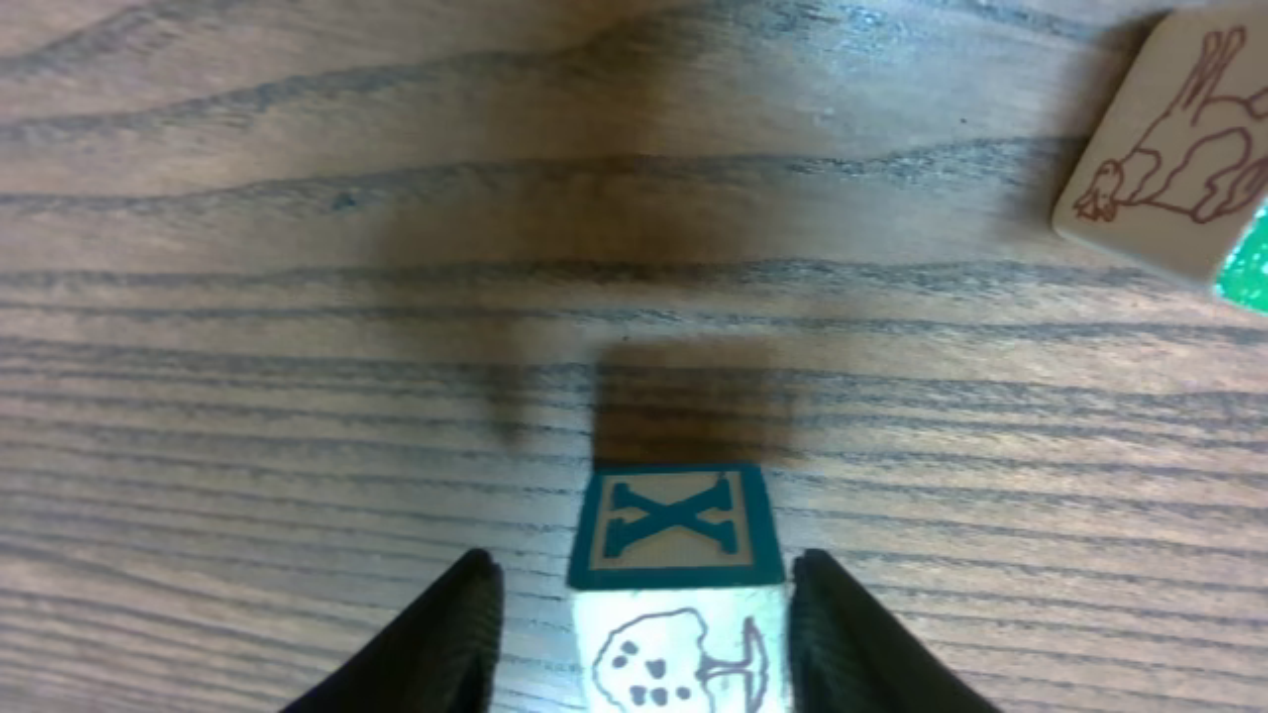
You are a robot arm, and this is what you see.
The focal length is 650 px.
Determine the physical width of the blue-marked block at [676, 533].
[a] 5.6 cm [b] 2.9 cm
[b] 2.9 cm
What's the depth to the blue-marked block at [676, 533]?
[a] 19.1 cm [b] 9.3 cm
[b] 9.3 cm
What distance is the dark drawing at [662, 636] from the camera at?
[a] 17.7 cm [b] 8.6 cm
[b] 8.6 cm
